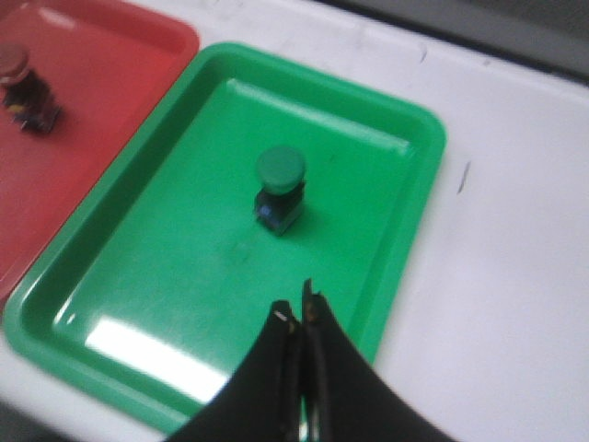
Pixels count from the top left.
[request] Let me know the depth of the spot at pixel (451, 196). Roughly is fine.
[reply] ~42 cm
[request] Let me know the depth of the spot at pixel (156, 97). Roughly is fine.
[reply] ~43 cm
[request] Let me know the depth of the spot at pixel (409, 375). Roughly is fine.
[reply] ~34 cm
